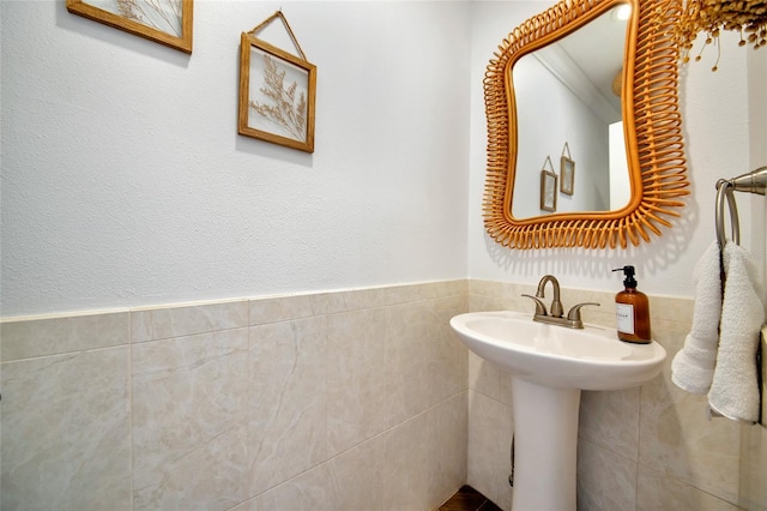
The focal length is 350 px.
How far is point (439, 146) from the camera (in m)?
1.299
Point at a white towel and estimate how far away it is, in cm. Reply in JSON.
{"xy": [702, 328], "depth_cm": 66.2}
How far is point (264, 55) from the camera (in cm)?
86.0
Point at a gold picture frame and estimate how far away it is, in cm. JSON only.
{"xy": [276, 95], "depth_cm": 88.0}
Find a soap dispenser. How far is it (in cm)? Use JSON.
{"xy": [632, 311], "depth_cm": 90.2}
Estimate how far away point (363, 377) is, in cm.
105.5
